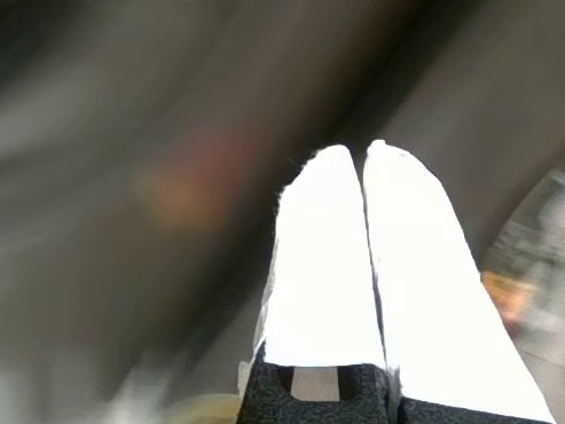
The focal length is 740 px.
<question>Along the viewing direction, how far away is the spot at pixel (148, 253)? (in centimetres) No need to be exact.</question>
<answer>It's about 47 cm away.</answer>
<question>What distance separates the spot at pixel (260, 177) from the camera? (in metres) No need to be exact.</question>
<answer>Its depth is about 0.43 m.</answer>
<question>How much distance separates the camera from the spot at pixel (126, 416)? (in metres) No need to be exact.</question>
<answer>That's 0.74 m.</answer>
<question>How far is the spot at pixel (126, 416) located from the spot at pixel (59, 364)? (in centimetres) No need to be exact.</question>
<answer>I'd say 18 cm.</answer>
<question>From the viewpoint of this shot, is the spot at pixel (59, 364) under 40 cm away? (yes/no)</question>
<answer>No.</answer>
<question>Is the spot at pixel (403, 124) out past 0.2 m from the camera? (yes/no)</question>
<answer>Yes.</answer>
